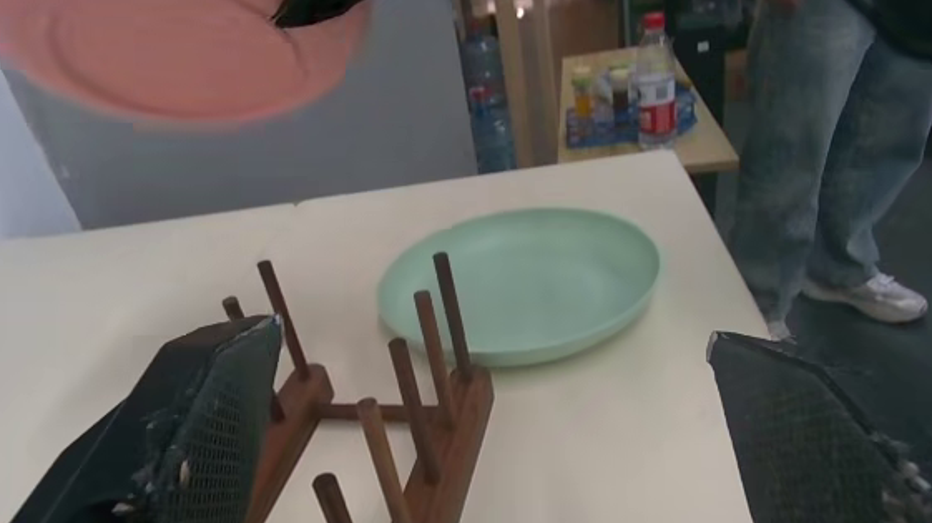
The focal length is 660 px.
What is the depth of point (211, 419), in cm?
7.4
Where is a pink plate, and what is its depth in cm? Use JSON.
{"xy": [132, 10], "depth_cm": 28.2}
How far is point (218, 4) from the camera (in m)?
0.283
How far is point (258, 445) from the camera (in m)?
0.090
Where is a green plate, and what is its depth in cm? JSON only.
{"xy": [549, 279], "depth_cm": 45.0}
